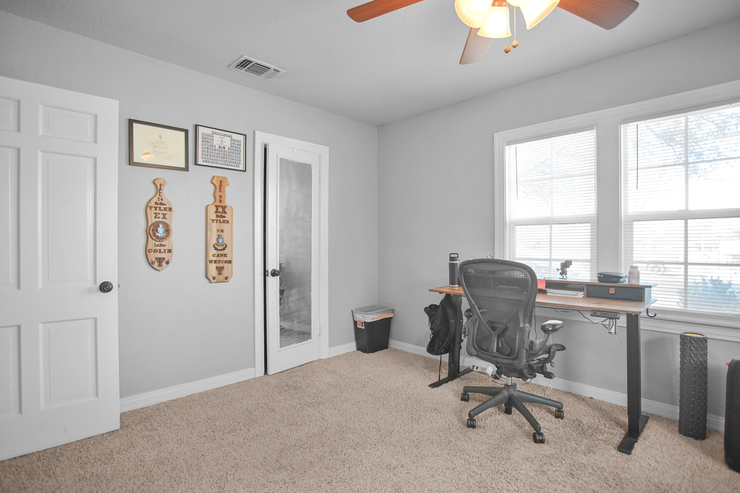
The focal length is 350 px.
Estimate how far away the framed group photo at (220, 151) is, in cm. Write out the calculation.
Endpoints: (195, 148), (245, 148)
True span: about 40.6 cm
Span in the image = 245 - 195 = 50 px
Distance from the camera = focal length * true span / span in the image = 350 * 40.6 / 50 = 284.2 cm
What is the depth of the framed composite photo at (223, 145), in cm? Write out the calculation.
Endpoints: (195, 148), (246, 148)
True span: about 40.8 cm
Span in the image = 246 - 195 = 51 px
Distance from the camera = focal length * true span / span in the image = 350 * 40.8 / 51 = 280.0 cm
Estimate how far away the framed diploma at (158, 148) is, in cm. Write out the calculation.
Endpoints: (128, 144), (188, 144)
True span: about 42.5 cm
Span in the image = 188 - 128 = 60 px
Distance from the camera = focal length * true span / span in the image = 350 * 42.5 / 60 = 247.9 cm
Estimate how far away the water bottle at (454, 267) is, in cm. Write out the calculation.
Endpoints: (454, 252), (453, 287)
True span: about 28.7 cm
Span in the image = sqrt((454 - 453)^2 + (287 - 252)^2) = 35 px
Distance from the camera = focal length * true span / span in the image = 350 * 28.7 / 35 = 287.0 cm
